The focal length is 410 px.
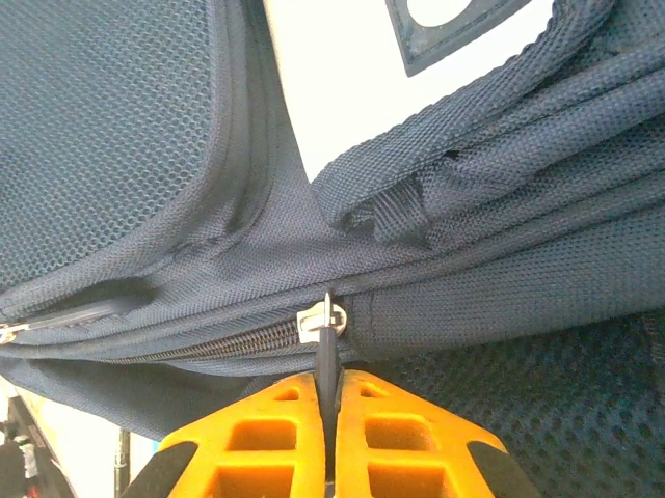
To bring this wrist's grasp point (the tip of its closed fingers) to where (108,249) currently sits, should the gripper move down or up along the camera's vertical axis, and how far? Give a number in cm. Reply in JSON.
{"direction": "up", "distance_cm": 3.3}

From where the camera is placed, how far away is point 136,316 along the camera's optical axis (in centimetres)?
11.0

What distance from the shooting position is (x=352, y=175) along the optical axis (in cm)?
8.2

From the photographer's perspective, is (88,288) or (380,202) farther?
(88,288)

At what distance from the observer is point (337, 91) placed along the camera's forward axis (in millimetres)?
92

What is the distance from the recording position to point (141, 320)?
10.9 centimetres

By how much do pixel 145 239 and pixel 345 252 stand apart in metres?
0.047

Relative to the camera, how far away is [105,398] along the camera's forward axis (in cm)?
14.2

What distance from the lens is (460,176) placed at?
7.2 centimetres

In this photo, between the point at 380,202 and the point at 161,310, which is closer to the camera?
the point at 380,202

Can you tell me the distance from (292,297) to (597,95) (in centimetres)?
6.9

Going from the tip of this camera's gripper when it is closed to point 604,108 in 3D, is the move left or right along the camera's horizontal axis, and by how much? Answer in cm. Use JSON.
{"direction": "right", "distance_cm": 4.1}

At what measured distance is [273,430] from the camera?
0.073m

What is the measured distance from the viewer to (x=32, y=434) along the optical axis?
0.474 m

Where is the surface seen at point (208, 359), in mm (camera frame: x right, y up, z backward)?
(-35, -32, -116)

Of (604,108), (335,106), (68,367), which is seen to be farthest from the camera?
(68,367)

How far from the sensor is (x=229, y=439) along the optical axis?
0.215ft

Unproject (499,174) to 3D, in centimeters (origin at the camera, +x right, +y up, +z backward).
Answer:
(2.9, 1.2, -6.9)

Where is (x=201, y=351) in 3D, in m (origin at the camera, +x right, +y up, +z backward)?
(-0.036, -0.029, -0.113)

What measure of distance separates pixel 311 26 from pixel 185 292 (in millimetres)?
72

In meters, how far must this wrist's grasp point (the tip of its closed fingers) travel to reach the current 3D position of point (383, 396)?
0.018

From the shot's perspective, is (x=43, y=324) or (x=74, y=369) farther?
(x=74, y=369)

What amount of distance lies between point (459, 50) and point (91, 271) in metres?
0.096

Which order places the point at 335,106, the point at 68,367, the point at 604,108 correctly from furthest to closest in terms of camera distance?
the point at 68,367
the point at 335,106
the point at 604,108

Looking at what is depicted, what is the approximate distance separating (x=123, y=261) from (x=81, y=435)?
38.9 centimetres

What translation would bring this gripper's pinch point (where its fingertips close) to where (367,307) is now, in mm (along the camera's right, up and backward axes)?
(8, 20, 0)

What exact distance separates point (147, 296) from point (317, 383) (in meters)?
0.054
